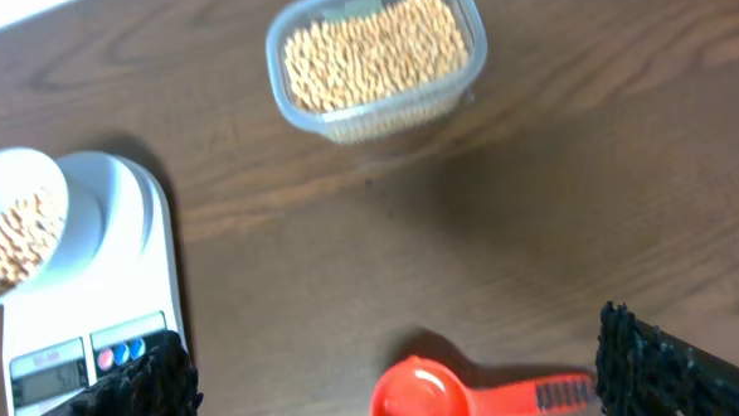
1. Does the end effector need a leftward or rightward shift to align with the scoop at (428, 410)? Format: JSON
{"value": "right"}
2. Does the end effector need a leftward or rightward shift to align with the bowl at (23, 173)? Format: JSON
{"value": "left"}
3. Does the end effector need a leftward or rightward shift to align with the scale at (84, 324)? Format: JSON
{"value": "left"}
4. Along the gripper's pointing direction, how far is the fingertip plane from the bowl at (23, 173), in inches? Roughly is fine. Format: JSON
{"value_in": 9}
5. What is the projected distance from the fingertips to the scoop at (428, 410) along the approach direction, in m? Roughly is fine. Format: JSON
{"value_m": 0.13}
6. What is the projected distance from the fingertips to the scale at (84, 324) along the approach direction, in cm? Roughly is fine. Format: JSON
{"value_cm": 19}
